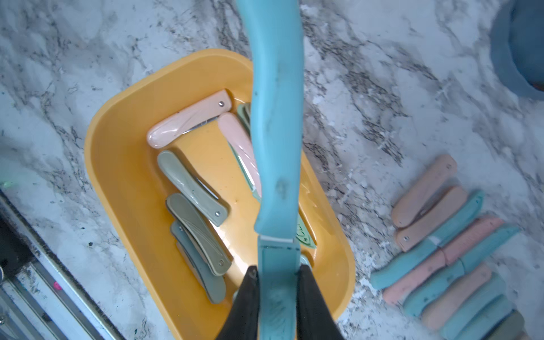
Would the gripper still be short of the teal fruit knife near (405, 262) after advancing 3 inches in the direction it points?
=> Yes.
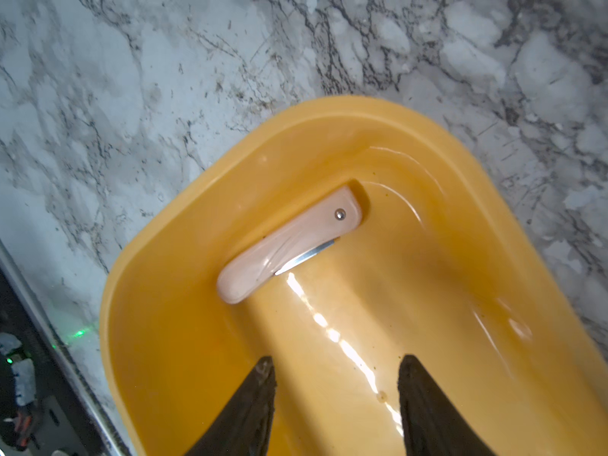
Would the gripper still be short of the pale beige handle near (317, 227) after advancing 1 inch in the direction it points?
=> Yes.
